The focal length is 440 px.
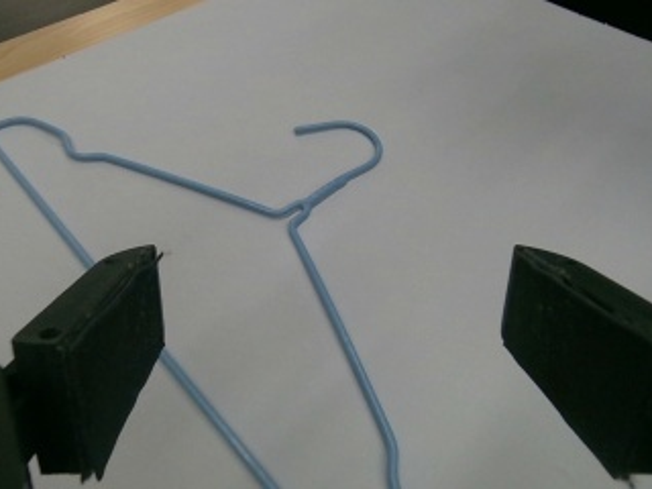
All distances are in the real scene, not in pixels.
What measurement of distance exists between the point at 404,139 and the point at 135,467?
0.831 feet

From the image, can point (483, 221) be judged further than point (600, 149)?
No

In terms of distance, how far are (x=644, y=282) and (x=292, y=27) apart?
32.3 centimetres

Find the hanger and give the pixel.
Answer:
(304, 208)

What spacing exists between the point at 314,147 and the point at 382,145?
1.81 inches

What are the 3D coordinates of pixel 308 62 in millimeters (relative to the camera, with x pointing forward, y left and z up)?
(360, 15, 149)

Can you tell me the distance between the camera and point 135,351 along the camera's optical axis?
0.258 ft

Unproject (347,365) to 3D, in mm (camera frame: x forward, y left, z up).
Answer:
(214, -10, -58)

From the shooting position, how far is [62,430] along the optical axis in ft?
0.201

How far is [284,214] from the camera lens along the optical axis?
0.867 ft

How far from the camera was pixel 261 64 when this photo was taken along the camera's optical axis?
0.353 m

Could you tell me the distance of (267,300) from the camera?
23.0cm

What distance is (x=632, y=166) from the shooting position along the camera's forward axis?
1.035ft

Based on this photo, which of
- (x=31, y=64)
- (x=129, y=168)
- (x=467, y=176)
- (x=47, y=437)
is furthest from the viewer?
(x=31, y=64)

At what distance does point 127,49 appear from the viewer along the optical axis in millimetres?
351

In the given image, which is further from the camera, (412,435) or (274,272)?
(274,272)

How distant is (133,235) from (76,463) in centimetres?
20.1

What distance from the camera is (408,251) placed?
25.7cm
